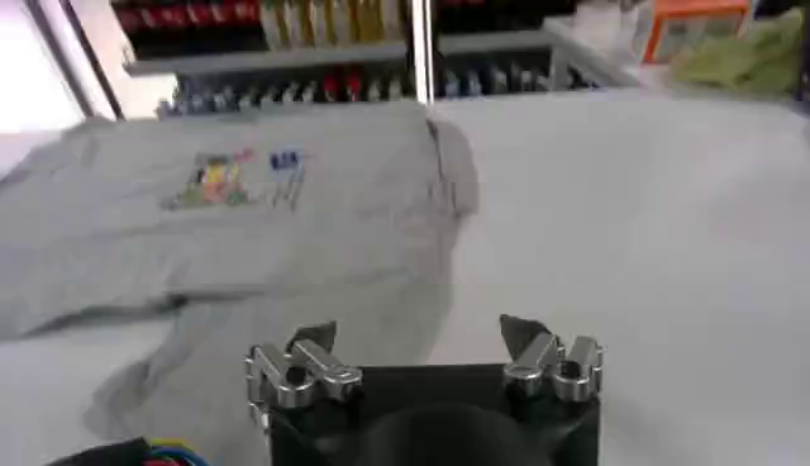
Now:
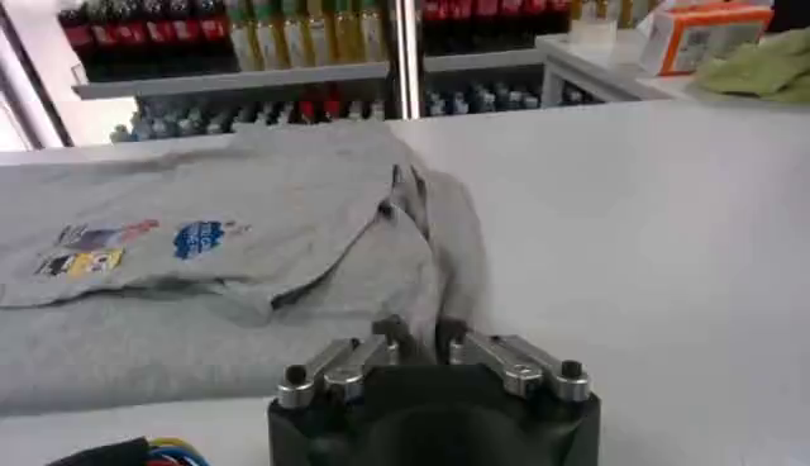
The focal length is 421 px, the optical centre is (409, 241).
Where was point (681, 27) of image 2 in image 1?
[660, 20]
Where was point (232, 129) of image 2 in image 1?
[262, 105]
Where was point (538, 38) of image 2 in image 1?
[546, 19]
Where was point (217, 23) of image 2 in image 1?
[248, 6]
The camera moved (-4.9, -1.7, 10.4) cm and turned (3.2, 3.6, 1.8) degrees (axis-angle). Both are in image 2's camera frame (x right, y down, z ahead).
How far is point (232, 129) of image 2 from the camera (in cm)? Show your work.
Same point in image 1: (262, 105)
Lens distortion: small
With the camera's turn undone = (262, 105) rotated by (-3.2, -3.6, -1.8) degrees = (230, 133)
Parallax in y = 133 - 129 = 4 px, too small to triangulate
Depth ~ 127.1 cm
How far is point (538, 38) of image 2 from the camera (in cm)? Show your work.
Same point in image 1: (546, 19)
Lens distortion: small
With the camera's turn undone = (546, 19) rotated by (-3.2, -3.6, -1.8) degrees = (508, 48)
Parallax in x = 508 - 538 = -30 px
Pixels from centre = 508 - 409 = 99 px
Depth = (focal length * move right - pixels from centre * move ahead) / parallax = (421 * (-4.9) - 99 * 10.4) / (-30) = (-2062.9 - 1029.6) / (-30) = -3092.5 / (-30) = 103.1 cm
